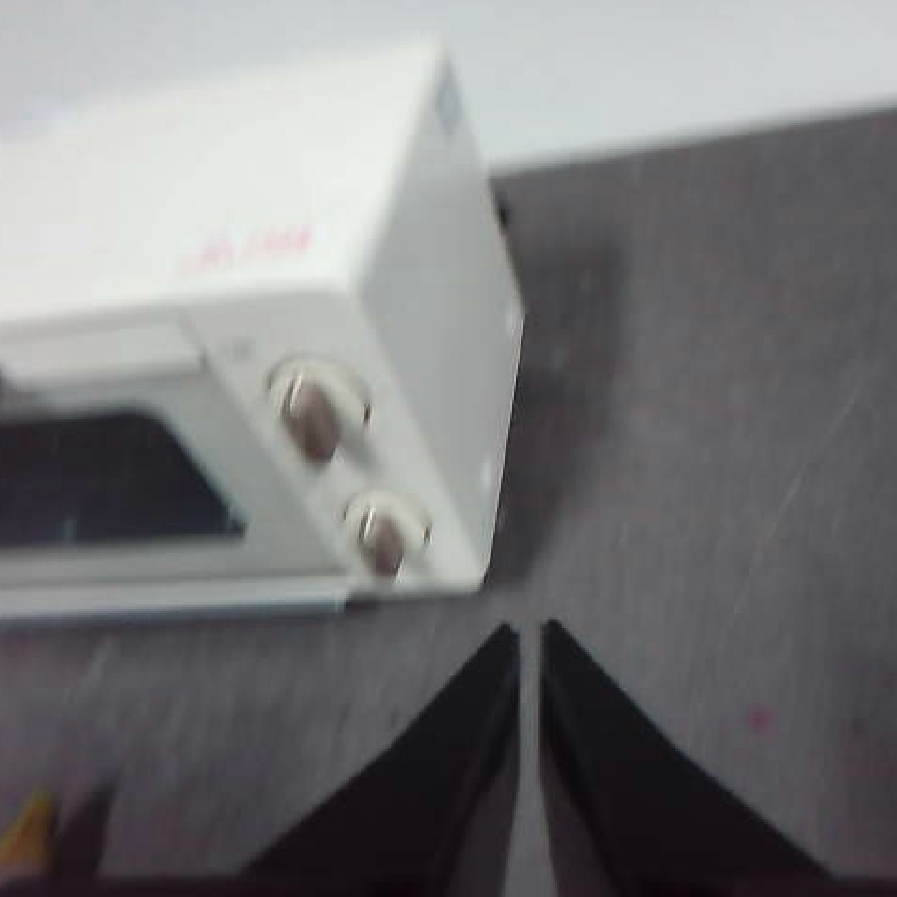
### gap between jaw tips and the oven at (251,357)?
20.0 centimetres.

